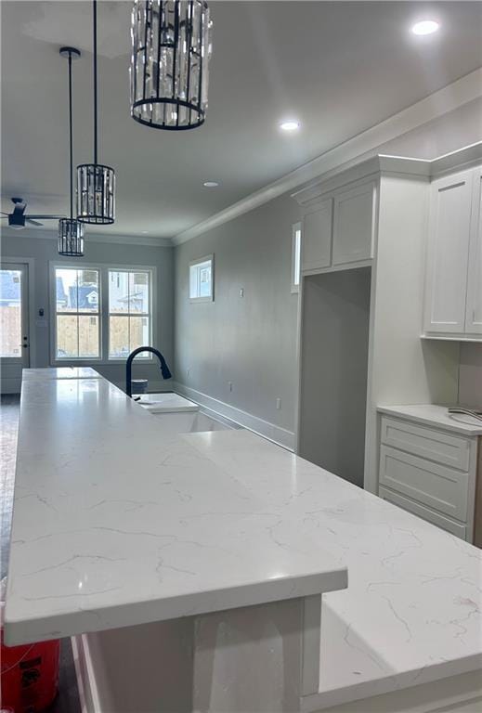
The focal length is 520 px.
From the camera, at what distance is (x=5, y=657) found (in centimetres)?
169

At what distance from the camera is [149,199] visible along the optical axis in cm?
649

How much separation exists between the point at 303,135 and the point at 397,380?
2230 millimetres

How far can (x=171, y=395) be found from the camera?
3910 millimetres

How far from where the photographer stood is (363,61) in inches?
116

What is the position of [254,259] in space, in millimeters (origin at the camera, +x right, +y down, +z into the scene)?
(157, -1175, 6273)

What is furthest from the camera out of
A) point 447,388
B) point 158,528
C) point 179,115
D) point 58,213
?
point 58,213

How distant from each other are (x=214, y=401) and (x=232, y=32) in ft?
18.1

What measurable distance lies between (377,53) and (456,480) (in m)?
2.32

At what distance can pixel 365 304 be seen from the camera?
3.89 metres

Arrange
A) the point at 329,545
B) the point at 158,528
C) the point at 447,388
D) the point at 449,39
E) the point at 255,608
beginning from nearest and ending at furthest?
1. the point at 255,608
2. the point at 158,528
3. the point at 329,545
4. the point at 449,39
5. the point at 447,388

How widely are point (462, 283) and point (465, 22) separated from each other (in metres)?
1.28

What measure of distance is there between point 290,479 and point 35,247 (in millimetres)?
8577

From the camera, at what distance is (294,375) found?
537 cm

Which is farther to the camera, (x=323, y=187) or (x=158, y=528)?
(x=323, y=187)

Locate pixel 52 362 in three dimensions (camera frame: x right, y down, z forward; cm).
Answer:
(-334, 11, 918)

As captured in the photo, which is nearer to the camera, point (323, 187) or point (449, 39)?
point (449, 39)

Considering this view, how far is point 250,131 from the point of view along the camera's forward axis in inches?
161

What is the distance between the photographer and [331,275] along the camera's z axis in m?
3.80

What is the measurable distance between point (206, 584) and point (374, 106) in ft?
12.1

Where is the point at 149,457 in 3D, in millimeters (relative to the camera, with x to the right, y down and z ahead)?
(-211, 232, 1191)

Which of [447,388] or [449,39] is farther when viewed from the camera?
[447,388]

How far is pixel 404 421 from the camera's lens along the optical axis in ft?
9.52
